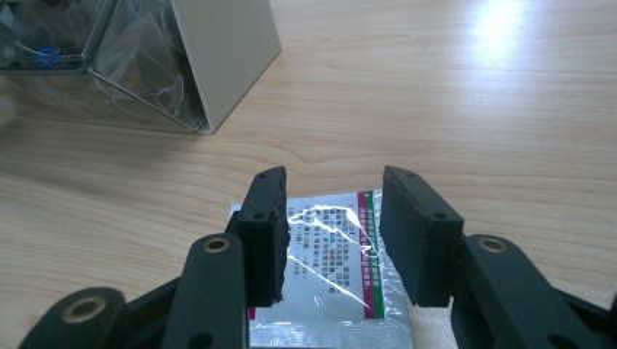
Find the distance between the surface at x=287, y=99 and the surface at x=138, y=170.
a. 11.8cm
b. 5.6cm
a. 11.8cm
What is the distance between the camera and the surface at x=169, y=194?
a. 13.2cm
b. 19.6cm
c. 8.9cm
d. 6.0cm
b. 19.6cm
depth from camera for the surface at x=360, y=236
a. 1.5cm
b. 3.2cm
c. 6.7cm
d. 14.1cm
d. 14.1cm
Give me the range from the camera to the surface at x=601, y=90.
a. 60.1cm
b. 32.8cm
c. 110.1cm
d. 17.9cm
d. 17.9cm
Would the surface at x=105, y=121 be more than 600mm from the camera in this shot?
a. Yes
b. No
b. No
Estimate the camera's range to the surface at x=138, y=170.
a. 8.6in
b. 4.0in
a. 8.6in
